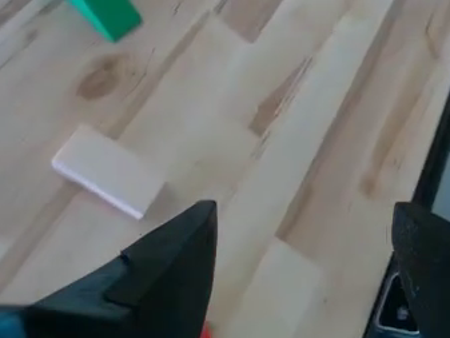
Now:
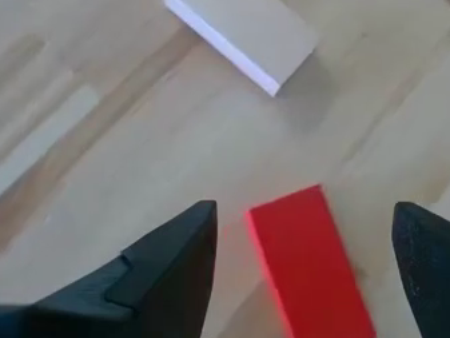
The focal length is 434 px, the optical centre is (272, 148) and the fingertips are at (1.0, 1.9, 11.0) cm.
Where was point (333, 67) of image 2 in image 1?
[177, 190]
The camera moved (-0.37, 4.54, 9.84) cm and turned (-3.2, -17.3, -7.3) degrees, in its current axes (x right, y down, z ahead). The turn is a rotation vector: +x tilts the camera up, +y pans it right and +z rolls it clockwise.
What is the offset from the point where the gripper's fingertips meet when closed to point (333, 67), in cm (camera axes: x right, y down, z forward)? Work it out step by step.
In image 1: (177, 190)
Lens distortion: small
Without the rotation = (177, 190) rotated by (3.2, 17.3, 7.3) degrees = (306, 161)
Shift in y = 161 - 67 = 94 px
Pixels from centre = 161 - 148 = 13 px
Depth = (focal length · move down - pixels from centre · move ahead) / shift = (434 · 4.54 - 13 · 9.84) / 94 = (1970.36 - 127.92) / 94 = 1842.44 / 94 = 19.6 cm
Right of the camera = (x - centre x) · depth / focal length = (333 - 272) · 19.6 / 434 = 2.8 cm
Down from the camera = (y - centre y) · depth / focal length = (67 - 148) · 19.6 / 434 = -3.7 cm
Offset = (right, down, depth) - fingertips = (2.8, -3.7, 19.6) - (1.0, 1.9, 11.0) = (1.8, -5.6, 8.6) cm
If I closed now, would that point be between the fingertips? no
